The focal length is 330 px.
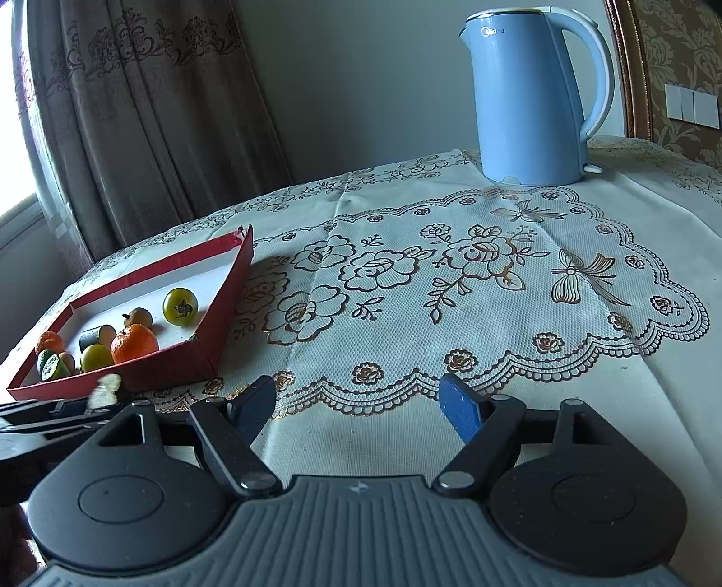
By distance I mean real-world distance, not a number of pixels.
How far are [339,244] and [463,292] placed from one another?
15.1cm

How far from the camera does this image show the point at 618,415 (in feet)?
0.378

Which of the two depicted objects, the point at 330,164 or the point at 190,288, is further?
the point at 330,164

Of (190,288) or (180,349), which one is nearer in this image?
(180,349)

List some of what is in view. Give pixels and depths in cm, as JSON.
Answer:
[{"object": "tablecloth", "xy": [451, 289], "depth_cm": 23.2}]

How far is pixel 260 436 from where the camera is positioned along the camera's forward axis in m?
0.165

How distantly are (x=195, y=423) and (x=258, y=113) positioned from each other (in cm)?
136.4

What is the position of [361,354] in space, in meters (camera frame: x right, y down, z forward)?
(0.002, 0.033, 0.201)

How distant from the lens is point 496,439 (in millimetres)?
70

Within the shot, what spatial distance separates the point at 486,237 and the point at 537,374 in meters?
0.159

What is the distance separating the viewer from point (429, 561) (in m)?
0.037

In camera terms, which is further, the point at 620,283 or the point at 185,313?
the point at 185,313

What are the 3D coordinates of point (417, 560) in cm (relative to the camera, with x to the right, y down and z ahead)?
(0.9, 3.8, 3.8)

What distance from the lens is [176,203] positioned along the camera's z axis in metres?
0.901

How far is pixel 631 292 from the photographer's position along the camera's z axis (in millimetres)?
173

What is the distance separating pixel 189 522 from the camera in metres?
0.042

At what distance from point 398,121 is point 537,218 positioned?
2.897ft

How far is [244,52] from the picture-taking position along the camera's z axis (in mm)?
1016
